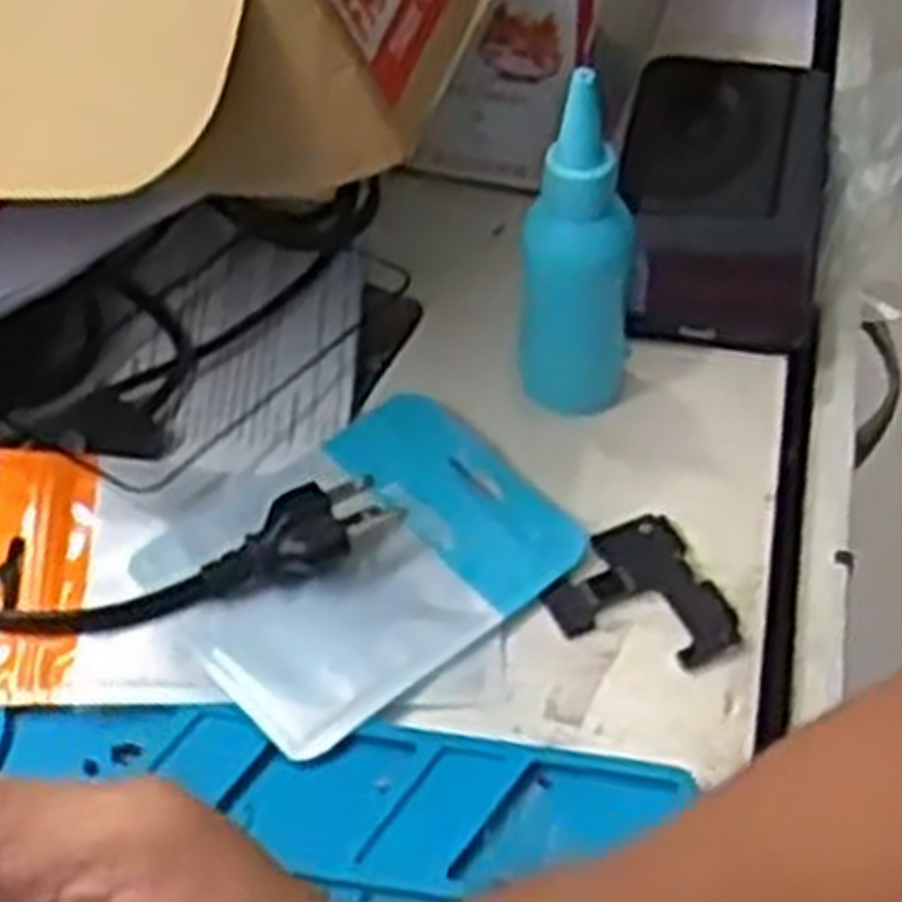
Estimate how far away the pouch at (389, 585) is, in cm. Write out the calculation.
Edges: (202, 672), (500, 451)
True size ≈ 11.5 cm
Apparent size = √((500 - 202)² + (672 - 451)²) = 371 px
Focal length ≈ 1610 px
Depth = focal length · true size / apparent size = 1610 · 11.5 / 371 = 49.9 cm
